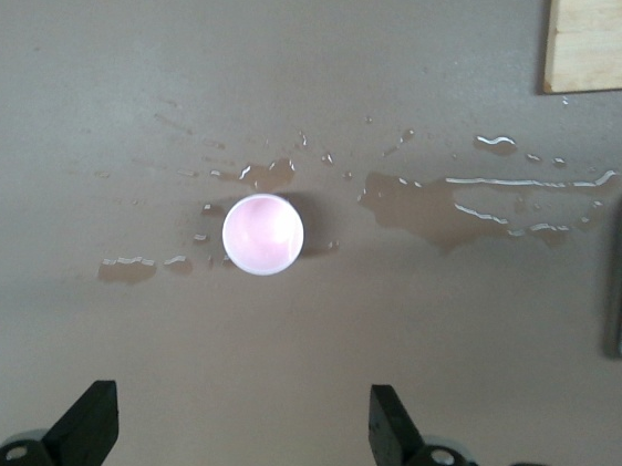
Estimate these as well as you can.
Query: vertical offset, wrist-cam image, gripper line to the pink cup
Answer in centimeters. Format: JSON Use signs: + is down.
Result: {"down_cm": -4.9}
Query: 10 centimetres forward along the gripper axis — would that still leave it short of the pink cup? Format: JSON
Result: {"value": true}
